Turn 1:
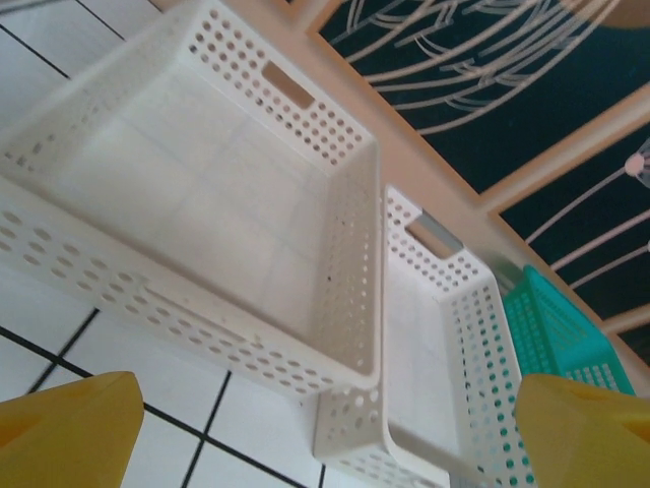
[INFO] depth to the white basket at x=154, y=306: 23.6 cm
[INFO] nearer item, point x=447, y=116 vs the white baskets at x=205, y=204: The white baskets at x=205, y=204
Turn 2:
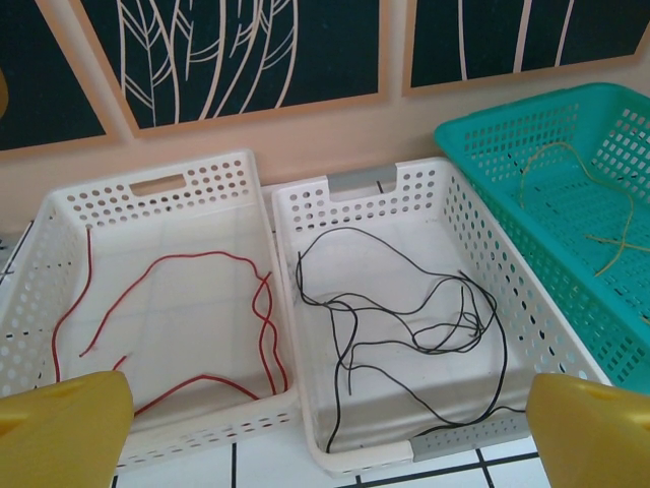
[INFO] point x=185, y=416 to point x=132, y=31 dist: 39.7 cm
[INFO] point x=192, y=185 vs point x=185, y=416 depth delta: 15.6 cm
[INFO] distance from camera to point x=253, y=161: 49.0 cm
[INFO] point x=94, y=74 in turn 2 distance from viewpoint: 45.0 cm
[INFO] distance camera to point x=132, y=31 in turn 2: 42.6 cm
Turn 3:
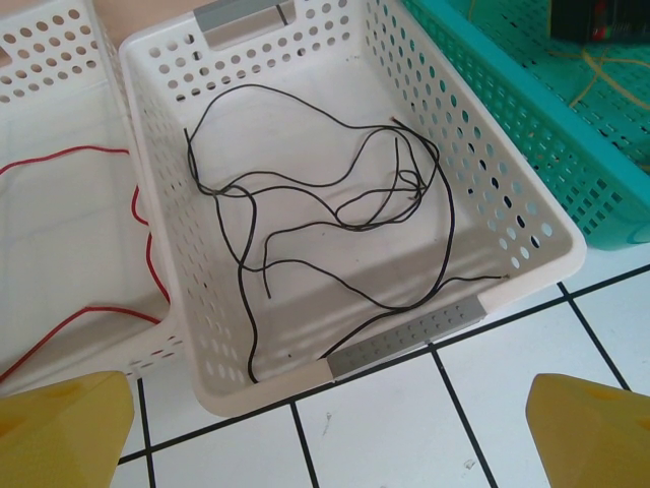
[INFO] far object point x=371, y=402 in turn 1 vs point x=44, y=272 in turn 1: Point x=371, y=402 in turn 1
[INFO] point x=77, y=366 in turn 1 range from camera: 23.1 cm
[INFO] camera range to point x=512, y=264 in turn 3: 26.5 cm
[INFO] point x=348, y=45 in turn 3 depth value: 37.6 cm
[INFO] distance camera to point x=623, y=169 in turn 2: 50.5 cm
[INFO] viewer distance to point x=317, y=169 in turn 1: 51.7 cm
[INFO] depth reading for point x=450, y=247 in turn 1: 49.4 cm
